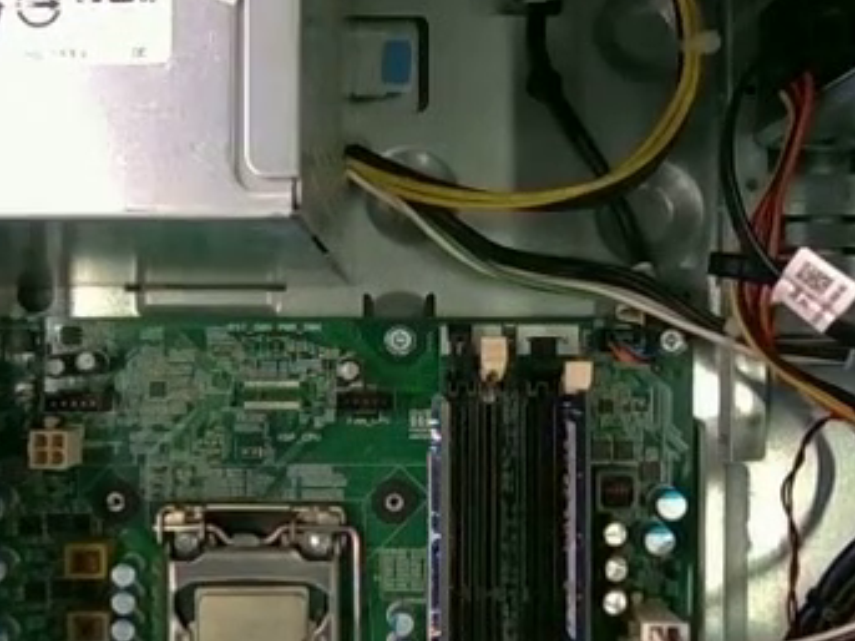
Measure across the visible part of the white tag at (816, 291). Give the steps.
Actual size ≈ 1.3 cm
Edges: (784, 270), (846, 312)
Apparent size = sqrt((846 - 784)^2 + (312 - 270)^2) = 75 px
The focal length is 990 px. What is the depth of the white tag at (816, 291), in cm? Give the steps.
Depth = focal length * actual size / apparent size = 990 * 1.3 / 75 = 17.2 cm
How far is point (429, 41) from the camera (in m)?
0.27
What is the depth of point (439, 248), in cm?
27.2
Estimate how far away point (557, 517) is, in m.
0.26
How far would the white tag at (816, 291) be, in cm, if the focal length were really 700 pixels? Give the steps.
Depth = focal length * actual size / apparent size = 700 * 1.3 / 75 = 12.1 cm
